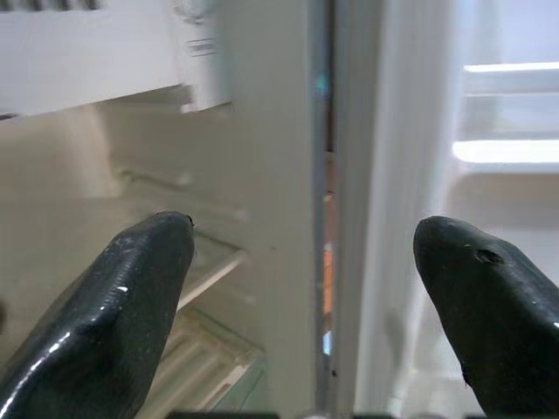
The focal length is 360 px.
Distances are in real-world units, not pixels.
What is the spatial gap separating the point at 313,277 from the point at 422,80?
0.849ft

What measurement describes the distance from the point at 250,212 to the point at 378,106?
0.700 ft

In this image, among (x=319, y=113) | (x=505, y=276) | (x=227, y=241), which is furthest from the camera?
(x=227, y=241)

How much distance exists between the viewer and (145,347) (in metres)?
0.071

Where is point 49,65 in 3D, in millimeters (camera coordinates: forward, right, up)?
(216, -141, 90)

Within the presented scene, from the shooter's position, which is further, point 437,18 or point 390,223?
point 390,223

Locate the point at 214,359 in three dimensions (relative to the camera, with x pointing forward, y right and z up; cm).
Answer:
(50.5, -9.4, -20.9)

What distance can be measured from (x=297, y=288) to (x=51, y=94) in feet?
1.017

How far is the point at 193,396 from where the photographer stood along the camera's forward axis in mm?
459

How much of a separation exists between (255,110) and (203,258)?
249mm

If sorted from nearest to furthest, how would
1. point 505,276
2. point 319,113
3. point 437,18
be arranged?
point 505,276, point 437,18, point 319,113

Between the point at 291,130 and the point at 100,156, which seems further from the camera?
the point at 100,156

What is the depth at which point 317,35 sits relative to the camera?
0.261 meters

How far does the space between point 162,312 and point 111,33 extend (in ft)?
0.770

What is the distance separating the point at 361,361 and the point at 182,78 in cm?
32.3

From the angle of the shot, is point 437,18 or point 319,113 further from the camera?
point 319,113

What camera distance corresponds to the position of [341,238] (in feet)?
1.099

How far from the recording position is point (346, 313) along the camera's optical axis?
36.9 cm

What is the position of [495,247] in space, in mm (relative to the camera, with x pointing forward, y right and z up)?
(71, 43, -7)

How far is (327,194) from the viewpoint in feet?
1.094

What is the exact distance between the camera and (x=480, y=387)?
0.241 feet

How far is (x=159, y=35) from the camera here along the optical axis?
0.268 m

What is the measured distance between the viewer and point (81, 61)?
230 mm
